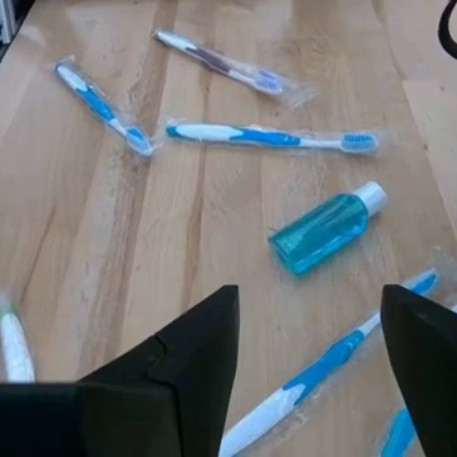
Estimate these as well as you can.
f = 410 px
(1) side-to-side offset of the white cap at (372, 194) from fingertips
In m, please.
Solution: right by 0.06m
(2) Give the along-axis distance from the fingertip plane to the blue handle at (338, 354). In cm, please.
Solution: 11cm
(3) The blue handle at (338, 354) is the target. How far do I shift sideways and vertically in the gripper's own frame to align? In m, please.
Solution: right by 0.03m / down by 0.10m
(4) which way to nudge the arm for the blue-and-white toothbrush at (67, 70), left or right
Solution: left
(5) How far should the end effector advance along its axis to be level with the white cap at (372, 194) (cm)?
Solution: 19cm
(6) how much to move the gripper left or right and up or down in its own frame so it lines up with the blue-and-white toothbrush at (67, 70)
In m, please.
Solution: left by 0.22m / up by 0.06m
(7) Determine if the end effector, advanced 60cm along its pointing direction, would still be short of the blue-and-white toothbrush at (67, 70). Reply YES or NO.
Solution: NO
